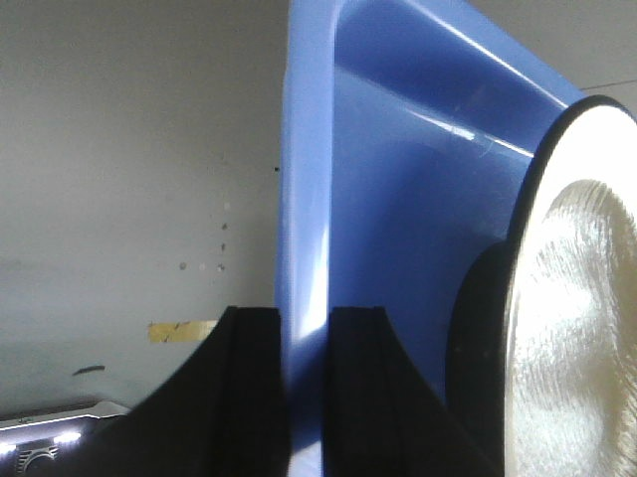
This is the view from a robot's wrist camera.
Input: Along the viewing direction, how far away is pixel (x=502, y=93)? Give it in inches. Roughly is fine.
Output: approx. 8 inches
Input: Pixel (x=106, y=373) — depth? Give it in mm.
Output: approx. 1498 millimeters
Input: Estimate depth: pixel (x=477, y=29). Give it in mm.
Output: approx. 167 millimeters
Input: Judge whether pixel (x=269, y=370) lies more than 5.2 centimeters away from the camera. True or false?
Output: true
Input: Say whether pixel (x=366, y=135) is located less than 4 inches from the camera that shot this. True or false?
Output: false
